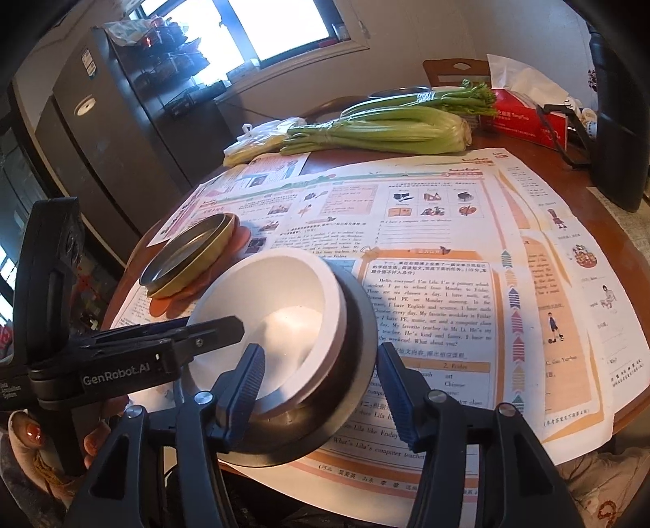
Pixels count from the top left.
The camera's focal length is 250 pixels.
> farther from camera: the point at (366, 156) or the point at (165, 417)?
The point at (366, 156).
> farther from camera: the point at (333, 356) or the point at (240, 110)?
The point at (240, 110).
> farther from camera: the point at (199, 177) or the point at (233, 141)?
The point at (233, 141).
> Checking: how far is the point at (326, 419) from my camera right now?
4.1 inches.
